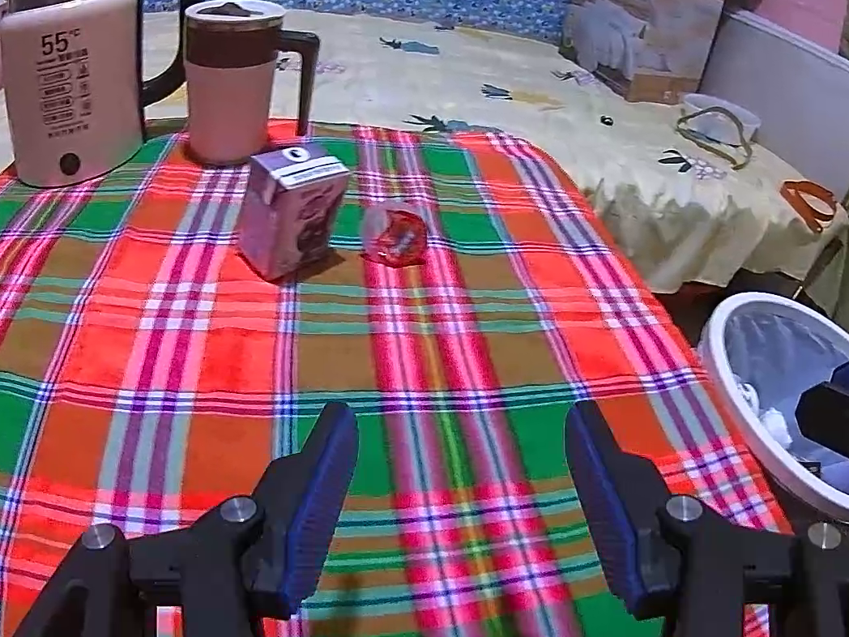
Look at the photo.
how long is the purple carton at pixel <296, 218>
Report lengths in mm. About 87 mm.
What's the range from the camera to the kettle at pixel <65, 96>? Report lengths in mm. About 283 mm.
